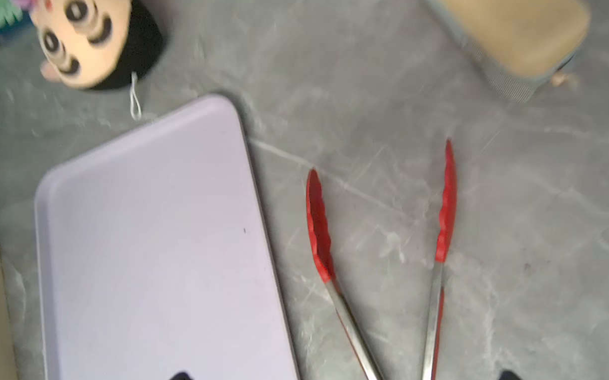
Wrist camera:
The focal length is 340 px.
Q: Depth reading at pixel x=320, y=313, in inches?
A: 11.6 inches or so.
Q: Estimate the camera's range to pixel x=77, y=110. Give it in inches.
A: The depth is 17.8 inches.
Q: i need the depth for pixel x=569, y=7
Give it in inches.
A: The depth is 8.9 inches.
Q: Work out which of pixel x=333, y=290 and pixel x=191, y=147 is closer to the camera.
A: pixel x=333, y=290
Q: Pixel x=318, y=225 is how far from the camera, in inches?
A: The camera is 11.4 inches from pixel x=318, y=225.
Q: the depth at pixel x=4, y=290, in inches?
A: Roughly 17.2 inches from the viewpoint.
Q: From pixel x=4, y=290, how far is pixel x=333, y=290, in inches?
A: My estimate is 16.0 inches.
